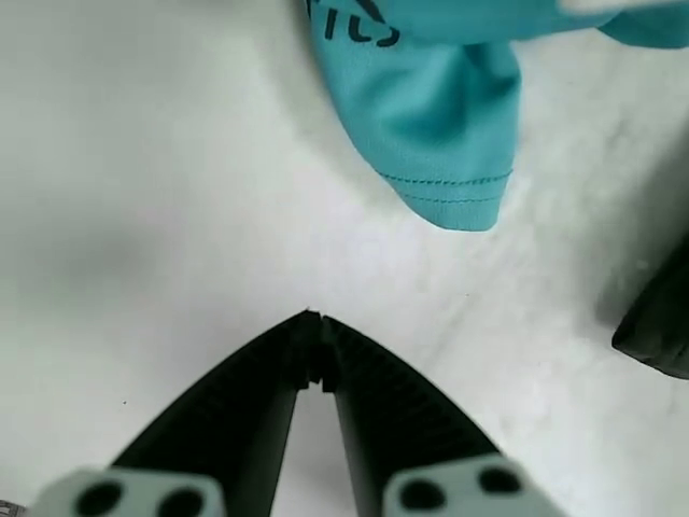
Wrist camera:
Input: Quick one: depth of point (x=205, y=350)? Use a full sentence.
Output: Relative to the camera, point (x=205, y=350) sits at a depth of 217 millimetres.
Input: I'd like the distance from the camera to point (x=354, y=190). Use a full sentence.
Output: From the look of it, point (x=354, y=190) is 185 millimetres from the camera.
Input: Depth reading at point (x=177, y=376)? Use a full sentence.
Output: Along the camera's viewing axis, point (x=177, y=376) is 223 millimetres out.
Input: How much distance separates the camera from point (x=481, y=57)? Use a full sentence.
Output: From where the picture was taken, point (x=481, y=57) is about 154 millimetres away.
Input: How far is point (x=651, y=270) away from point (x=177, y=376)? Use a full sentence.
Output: Measured point to point, point (x=651, y=270) and point (x=177, y=376) are 210 millimetres apart.
